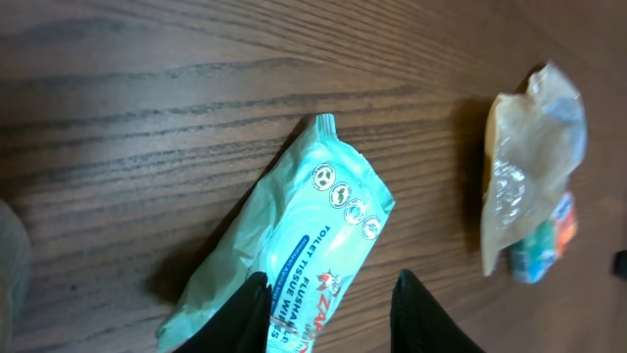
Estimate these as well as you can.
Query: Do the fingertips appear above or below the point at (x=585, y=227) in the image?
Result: Below.
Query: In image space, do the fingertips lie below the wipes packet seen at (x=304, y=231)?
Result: Yes.
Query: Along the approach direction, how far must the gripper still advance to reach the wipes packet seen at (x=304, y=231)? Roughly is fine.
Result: 2 in.
